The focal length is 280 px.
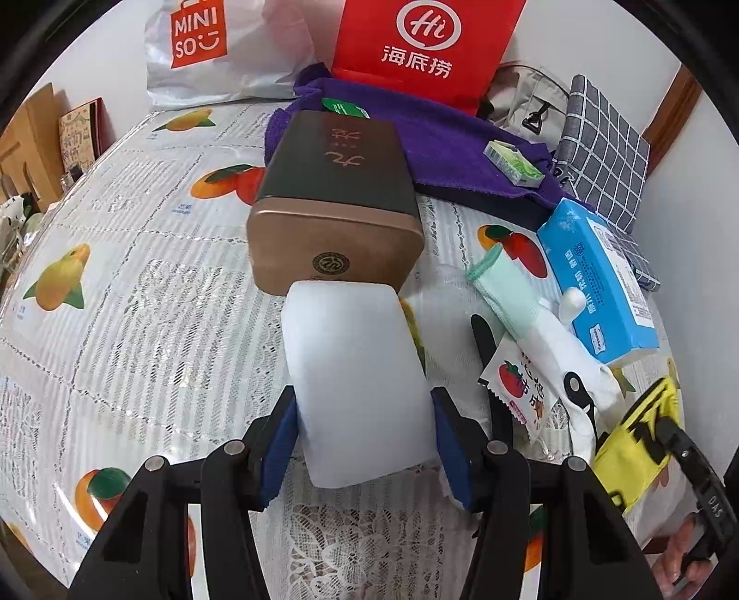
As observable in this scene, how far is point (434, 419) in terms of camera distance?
9.9 centimetres

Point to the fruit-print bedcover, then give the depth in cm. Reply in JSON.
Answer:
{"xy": [139, 286], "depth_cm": 13.6}

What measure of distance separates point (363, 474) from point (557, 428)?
0.150m

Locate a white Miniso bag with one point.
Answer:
[203, 46]

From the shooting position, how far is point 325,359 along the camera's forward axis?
0.092 m

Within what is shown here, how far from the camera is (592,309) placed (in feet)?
0.597

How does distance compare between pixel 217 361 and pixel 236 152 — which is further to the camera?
pixel 236 152

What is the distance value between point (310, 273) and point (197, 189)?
0.473 ft

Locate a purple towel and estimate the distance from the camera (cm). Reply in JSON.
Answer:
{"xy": [462, 148], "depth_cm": 30.4}

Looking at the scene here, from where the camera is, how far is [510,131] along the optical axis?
1.094ft

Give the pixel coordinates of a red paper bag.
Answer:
(416, 51)

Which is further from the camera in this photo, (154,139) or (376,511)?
(154,139)

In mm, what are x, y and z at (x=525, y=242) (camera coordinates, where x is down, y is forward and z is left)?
(-78, 242, -159)

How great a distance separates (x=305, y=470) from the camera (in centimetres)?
11.7

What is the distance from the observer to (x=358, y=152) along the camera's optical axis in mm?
137

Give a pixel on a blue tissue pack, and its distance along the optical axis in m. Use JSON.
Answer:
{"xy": [596, 277], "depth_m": 0.177}

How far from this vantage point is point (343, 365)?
0.302 feet

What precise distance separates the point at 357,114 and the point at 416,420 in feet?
1.083

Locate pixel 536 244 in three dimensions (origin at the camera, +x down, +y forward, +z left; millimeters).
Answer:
(-79, 247, -177)

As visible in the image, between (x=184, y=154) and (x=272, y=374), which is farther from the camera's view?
(x=184, y=154)

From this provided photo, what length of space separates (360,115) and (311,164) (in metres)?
0.222

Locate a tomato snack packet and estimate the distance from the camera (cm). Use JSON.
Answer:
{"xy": [517, 383], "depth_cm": 14.6}

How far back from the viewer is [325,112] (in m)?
0.158
